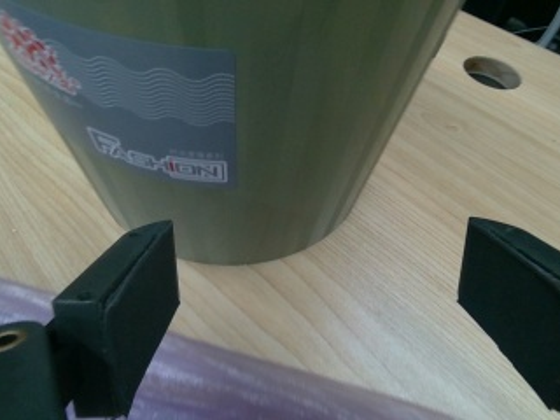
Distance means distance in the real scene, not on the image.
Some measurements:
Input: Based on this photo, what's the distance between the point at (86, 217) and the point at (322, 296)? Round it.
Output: About 0.13 m
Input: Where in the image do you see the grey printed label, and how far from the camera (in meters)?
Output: (119, 105), 0.11 m
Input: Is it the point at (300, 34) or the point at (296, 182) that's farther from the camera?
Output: The point at (296, 182)
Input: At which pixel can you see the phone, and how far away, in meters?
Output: There isn't a phone in this view.
